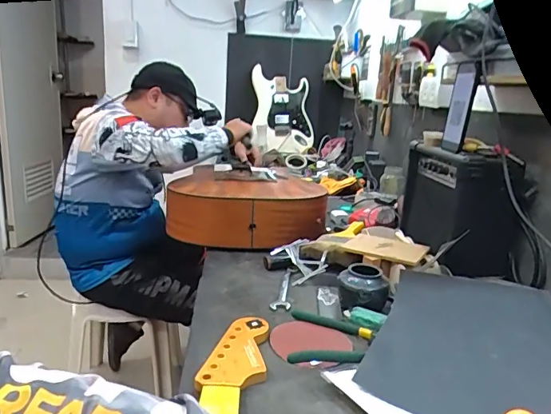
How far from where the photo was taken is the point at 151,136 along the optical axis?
111.6cm

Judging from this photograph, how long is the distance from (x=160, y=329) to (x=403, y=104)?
3.455 feet

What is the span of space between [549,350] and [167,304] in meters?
1.061

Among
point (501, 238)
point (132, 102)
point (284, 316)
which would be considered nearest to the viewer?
point (284, 316)

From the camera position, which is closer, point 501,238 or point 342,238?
point 501,238

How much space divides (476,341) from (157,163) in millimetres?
812

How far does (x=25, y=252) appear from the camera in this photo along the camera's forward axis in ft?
8.379

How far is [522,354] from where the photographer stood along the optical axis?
1.750 ft

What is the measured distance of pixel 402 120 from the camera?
57.44 inches

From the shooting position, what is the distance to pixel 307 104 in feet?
7.178

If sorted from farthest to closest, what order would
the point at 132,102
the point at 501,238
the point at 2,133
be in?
the point at 2,133 → the point at 132,102 → the point at 501,238

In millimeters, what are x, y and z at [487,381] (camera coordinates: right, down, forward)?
(244, 201, 523)

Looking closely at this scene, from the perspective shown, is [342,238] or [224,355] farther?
[342,238]

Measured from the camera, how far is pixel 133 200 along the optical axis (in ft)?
4.362

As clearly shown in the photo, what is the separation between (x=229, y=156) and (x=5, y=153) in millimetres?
1503

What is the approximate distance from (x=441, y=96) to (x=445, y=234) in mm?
450

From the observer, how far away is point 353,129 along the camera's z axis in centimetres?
188.1

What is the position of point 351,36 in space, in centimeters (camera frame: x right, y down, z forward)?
(32.6, -72.9, 194.4)

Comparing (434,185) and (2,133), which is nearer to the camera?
(434,185)

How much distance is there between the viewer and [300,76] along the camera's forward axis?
217.6cm

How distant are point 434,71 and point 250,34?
1.152 m

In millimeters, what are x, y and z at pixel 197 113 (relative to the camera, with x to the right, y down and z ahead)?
(-243, -291, 1421)

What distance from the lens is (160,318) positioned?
1.422 m
